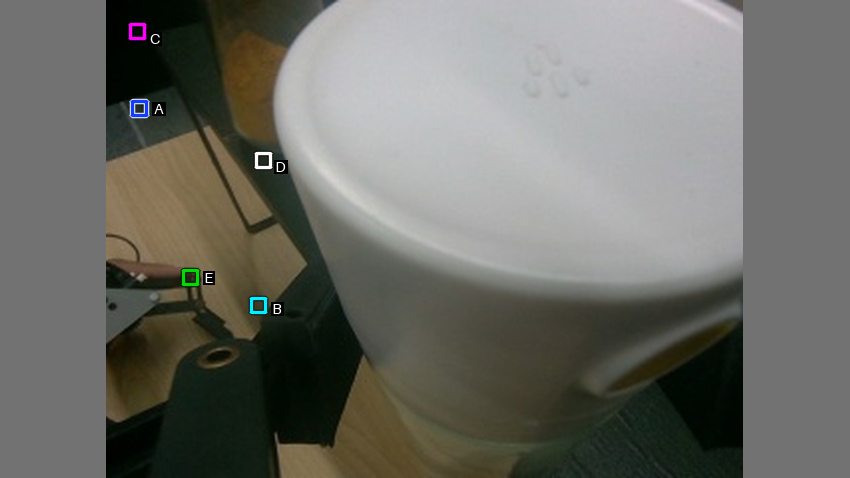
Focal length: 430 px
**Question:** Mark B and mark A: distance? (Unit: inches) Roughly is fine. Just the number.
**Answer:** 57

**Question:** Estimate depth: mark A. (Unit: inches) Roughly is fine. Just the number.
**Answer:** 60

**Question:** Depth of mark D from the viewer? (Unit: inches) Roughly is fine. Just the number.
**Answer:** 10

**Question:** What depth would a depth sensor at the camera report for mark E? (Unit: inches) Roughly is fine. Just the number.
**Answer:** 15

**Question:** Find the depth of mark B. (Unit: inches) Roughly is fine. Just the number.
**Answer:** 17

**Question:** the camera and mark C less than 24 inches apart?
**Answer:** nope

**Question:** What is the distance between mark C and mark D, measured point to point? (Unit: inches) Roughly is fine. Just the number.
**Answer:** 61

